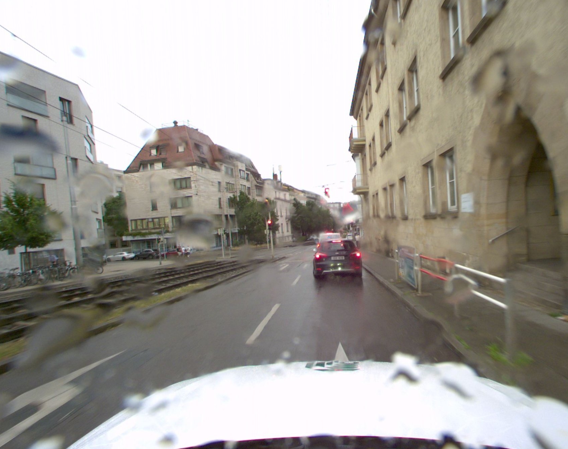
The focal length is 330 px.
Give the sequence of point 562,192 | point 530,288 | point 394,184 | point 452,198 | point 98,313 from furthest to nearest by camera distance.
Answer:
point 394,184 → point 452,198 → point 98,313 → point 530,288 → point 562,192

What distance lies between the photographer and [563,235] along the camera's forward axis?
4273 millimetres

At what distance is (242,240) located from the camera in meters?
62.6

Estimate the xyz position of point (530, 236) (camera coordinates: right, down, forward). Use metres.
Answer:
(5.77, 0.28, 6.91)

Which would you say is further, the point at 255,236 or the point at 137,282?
the point at 255,236

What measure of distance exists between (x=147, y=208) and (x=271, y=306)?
58.5 metres

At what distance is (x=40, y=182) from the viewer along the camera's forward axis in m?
33.0

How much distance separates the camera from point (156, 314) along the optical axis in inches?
290

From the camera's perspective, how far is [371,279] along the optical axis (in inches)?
420

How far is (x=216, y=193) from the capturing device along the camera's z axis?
63504 millimetres

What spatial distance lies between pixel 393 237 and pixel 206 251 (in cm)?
4501

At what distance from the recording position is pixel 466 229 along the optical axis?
7648mm

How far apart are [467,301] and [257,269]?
12.4 m

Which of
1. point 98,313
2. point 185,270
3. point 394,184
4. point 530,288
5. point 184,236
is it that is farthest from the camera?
point 184,236

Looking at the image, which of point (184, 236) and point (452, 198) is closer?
point (452, 198)

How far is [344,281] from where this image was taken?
10612 mm

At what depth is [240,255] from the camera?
122 ft

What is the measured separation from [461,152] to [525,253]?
9.34 ft

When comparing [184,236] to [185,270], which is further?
[184,236]

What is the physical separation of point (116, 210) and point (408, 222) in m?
80.2

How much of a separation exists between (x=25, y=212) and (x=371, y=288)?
25602 mm

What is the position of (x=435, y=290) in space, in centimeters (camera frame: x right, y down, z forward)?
(343, 147, 690)

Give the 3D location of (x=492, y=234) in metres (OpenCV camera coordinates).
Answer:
(4.76, 0.22, 6.84)
